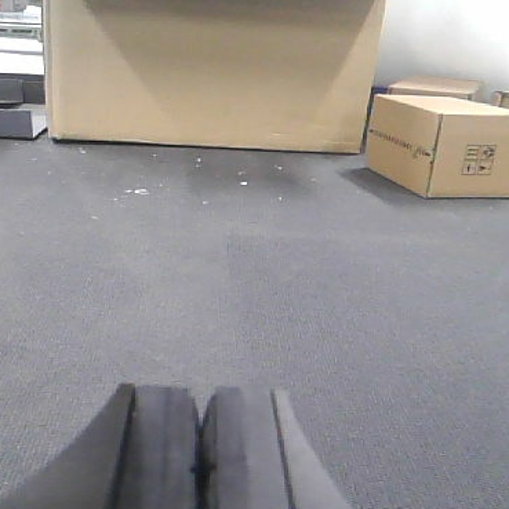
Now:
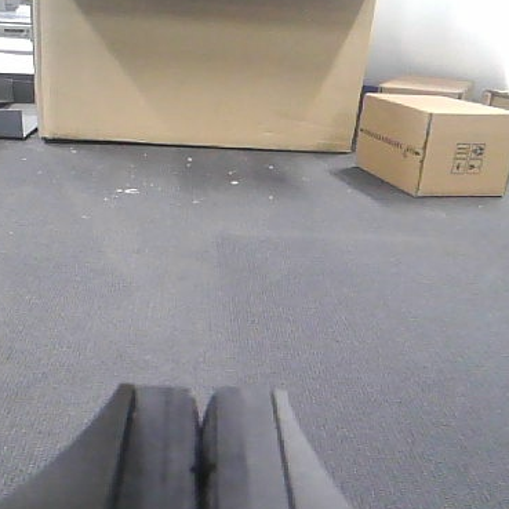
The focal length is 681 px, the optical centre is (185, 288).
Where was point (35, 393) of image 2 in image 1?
[47, 393]
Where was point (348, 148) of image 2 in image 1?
[357, 149]
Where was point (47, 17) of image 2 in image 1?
[57, 17]
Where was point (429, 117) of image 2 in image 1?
[439, 118]
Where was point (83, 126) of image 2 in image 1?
[92, 126]
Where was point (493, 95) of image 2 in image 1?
[503, 96]
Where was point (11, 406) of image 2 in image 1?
[24, 405]
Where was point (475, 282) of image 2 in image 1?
[486, 283]
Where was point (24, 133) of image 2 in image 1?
[33, 133]
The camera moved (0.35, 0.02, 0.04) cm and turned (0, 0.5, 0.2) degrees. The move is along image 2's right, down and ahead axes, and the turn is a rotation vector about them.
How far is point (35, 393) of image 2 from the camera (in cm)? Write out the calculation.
Same point in image 1: (47, 393)
Lens distortion: small
Without the rotation = (47, 393) rotated by (0, -0.5, -0.2) degrees = (41, 394)
Parallax in x = 41 - 35 = 6 px, too small to triangulate
Depth ≈ 36.8 cm
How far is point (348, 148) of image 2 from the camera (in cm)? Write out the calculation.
Same point in image 1: (357, 149)
Lens distortion: small
Without the rotation = (357, 149) rotated by (0, -0.5, -0.2) degrees = (350, 149)
Parallax in x = 350 - 348 = 2 px, too small to triangulate
Depth ≈ 96.8 cm
